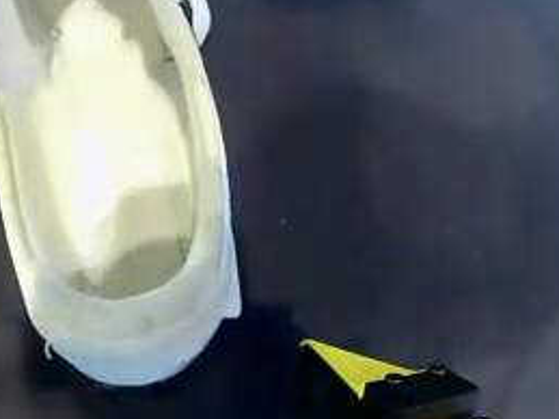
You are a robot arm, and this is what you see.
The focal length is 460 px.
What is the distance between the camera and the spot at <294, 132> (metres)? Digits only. 0.238
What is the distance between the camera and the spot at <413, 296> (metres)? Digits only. 0.236
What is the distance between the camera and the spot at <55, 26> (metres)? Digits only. 0.198
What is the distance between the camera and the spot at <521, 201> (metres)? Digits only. 0.265
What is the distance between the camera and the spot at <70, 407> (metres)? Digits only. 0.187
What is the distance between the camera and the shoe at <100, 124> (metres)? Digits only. 0.192
